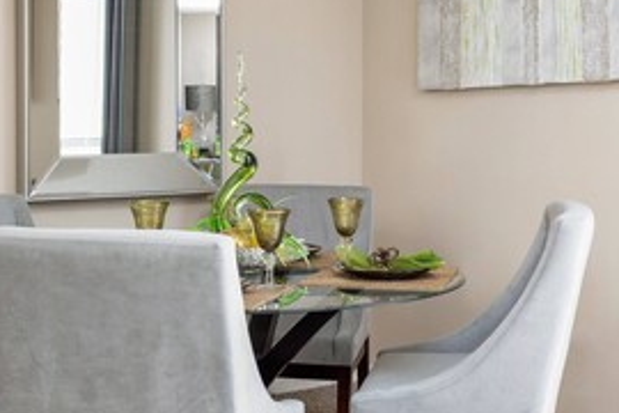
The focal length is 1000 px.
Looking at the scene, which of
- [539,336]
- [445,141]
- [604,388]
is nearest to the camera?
[539,336]

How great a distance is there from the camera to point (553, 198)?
11.9 feet

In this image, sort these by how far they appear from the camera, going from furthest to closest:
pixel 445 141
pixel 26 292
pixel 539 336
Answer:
1. pixel 445 141
2. pixel 539 336
3. pixel 26 292

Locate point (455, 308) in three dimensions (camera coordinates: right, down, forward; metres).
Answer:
(0.59, 0.41, 4.11)

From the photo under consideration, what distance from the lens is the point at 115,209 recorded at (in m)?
3.99

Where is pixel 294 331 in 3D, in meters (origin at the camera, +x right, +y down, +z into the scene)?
(-0.04, 0.35, 2.86)

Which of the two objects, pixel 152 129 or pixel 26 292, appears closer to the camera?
pixel 26 292

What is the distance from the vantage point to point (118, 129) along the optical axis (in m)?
3.91

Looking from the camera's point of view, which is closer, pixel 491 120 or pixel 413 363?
pixel 413 363

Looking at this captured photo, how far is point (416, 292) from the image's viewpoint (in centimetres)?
249

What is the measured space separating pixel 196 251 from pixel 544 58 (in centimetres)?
206

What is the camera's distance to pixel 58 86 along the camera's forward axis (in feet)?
12.4

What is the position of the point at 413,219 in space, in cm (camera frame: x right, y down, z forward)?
(45, 5, 432)

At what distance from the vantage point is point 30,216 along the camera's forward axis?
11.5 ft

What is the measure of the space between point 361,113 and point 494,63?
0.95 metres

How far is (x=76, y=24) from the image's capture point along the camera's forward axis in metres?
3.78

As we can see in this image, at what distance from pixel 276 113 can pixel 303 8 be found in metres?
0.50

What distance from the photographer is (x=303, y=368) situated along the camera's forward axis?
3256mm

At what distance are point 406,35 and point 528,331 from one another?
214 centimetres

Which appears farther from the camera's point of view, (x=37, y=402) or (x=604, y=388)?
(x=604, y=388)

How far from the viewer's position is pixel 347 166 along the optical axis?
4.58 metres

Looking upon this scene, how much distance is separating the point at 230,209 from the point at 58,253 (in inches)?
36.1

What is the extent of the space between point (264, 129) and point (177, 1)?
690 millimetres
